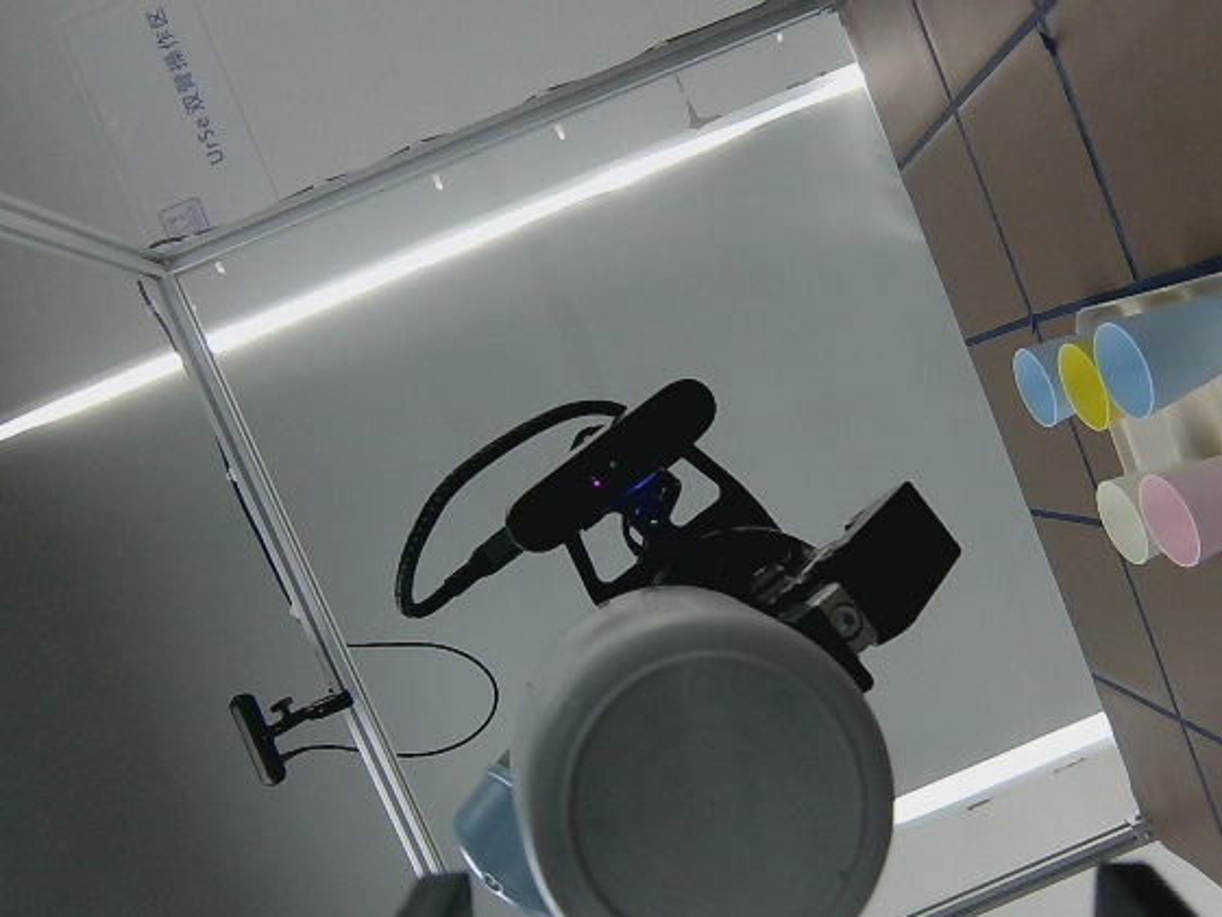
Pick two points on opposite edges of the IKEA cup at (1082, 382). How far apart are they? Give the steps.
Actual span ≈ 7.4 cm
Opposite edges: (1065, 348), (1105, 427)
Apparent span = √((1105 - 1065)² + (427 - 348)²) = 89 px
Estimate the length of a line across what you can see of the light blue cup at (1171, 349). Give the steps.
Actual span ≈ 6.4 cm
Opposite edges: (1158, 309), (1186, 392)
Apparent span = √((1186 - 1158)² + (392 - 309)²) = 88 px
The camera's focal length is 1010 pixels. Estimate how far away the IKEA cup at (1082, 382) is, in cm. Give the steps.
Distance from the camera = focal length · actual span / apparent span = 1010 · 7.4 / 89 = 84.0 cm
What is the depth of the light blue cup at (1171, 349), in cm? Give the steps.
Distance from the camera = focal length · actual span / apparent span = 1010 · 6.4 / 88 = 73.5 cm
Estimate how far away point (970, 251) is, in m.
1.180
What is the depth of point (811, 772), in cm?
17.8
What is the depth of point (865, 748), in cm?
17.9
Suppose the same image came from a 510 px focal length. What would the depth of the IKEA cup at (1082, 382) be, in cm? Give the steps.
Distance from the camera = focal length · actual span / apparent span = 510 · 7.4 / 89 = 42.4 cm
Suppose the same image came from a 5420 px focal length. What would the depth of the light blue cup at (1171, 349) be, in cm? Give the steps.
Distance from the camera = focal length · actual span / apparent span = 5420 · 6.4 / 88 = 394.2 cm
